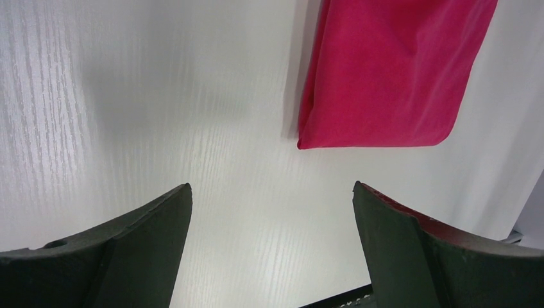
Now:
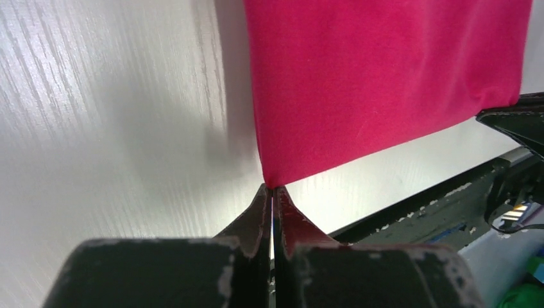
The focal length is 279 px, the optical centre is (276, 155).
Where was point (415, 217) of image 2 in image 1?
[352, 305]
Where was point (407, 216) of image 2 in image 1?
[346, 303]
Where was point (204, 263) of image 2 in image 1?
on the gripper
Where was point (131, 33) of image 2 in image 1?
[223, 201]
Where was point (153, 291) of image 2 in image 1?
on the gripper
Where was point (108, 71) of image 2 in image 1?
[207, 217]
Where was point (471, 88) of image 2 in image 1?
moved
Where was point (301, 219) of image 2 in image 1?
on the gripper
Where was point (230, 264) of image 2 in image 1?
on the gripper
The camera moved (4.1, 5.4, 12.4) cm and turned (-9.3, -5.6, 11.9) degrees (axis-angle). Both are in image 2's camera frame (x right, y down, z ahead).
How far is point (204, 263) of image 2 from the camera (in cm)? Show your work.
Match in image 1: it moves with the camera, so can't triangulate
Depth by eye ≈ 3.2 cm
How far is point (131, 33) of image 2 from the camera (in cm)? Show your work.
Match in image 1: (223, 201)
Lens distortion: small
Without the rotation = (223, 201) rotated by (9.3, 5.6, -11.9) degrees = (257, 162)
Shift in y = 162 - 33 = 129 px
Pixels from centre = 162 - 155 = 7 px
Depth = (focal length × move down - pixels from centre × move ahead) / shift = (279 × 5.4 - 7 × 12.4) / 129 = (1506.6 - 86.8) / 129 = 1419.8 / 129 = 11.0 cm
